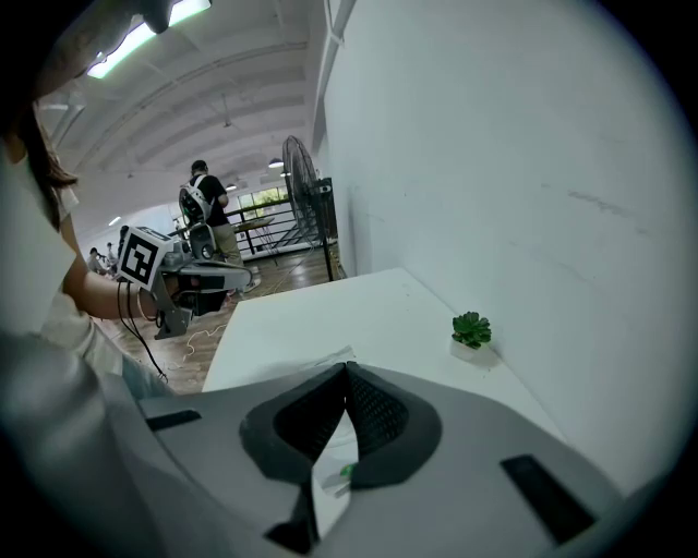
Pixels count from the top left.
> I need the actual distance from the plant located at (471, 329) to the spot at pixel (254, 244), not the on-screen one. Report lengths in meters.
3.202 meters
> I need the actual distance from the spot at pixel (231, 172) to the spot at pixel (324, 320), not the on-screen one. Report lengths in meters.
4.946 meters
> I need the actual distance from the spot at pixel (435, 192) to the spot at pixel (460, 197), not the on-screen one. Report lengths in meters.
0.082 meters
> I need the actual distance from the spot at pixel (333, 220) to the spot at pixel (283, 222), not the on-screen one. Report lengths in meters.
0.892 meters
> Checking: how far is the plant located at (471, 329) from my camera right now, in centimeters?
23.3 centimeters
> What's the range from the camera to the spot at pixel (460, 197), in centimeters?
28.0 centimeters
